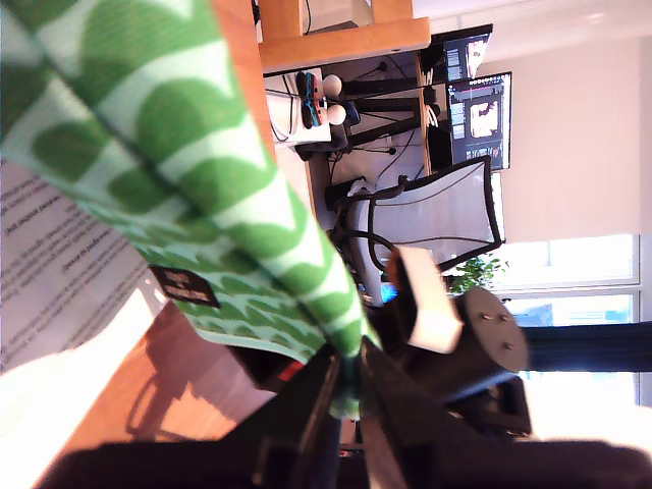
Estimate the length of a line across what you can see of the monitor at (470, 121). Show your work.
True size ≈ 37.8 cm
Edges: (448, 121), (509, 121)
Size in pixels = 509 - 448 = 61 px
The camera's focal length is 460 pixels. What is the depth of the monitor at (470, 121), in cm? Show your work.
Distance from the camera = focal length × true size / size in pixels = 460 × 37.8 / 61 = 285.0 cm
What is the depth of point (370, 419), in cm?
10.3
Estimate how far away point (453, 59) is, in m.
2.765
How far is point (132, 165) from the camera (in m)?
0.095
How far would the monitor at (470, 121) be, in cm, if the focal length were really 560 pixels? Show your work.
Distance from the camera = focal length × true size / size in pixels = 560 × 37.8 / 61 = 347.0 cm
